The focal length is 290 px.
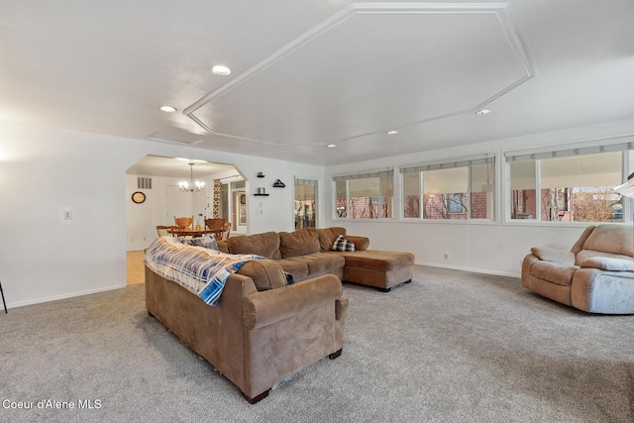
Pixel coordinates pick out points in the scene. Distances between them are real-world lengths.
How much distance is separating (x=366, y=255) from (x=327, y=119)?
7.02ft

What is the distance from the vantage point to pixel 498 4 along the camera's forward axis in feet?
5.24

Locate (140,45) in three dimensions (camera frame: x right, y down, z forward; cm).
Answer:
(-117, -110, 192)

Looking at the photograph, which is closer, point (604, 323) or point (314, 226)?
point (604, 323)

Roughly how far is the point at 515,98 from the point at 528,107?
1.41 ft

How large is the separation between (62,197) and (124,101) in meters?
1.99

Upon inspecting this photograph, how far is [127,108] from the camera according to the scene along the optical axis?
309 cm

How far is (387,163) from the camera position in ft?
20.7

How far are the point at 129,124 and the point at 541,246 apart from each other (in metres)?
6.10

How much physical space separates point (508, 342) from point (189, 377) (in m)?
2.56

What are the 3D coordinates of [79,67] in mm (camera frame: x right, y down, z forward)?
(-1818, -1101, 2225)

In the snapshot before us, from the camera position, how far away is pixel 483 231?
5.05 meters

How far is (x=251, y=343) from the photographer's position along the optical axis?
1690mm

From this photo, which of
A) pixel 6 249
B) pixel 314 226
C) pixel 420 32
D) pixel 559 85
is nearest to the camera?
pixel 420 32

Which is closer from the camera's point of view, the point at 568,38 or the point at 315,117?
the point at 568,38

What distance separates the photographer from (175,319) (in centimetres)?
251

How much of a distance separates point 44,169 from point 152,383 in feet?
11.4

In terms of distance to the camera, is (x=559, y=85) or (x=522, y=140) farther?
(x=522, y=140)

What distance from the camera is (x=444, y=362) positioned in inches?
85.7

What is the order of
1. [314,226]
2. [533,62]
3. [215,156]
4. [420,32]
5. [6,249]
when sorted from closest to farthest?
[420,32] < [533,62] < [6,249] < [215,156] < [314,226]

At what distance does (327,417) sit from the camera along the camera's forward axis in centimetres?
160

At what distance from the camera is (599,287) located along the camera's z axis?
3002 millimetres

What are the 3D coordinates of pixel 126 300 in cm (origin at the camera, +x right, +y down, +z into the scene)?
(-244, 114, 371)
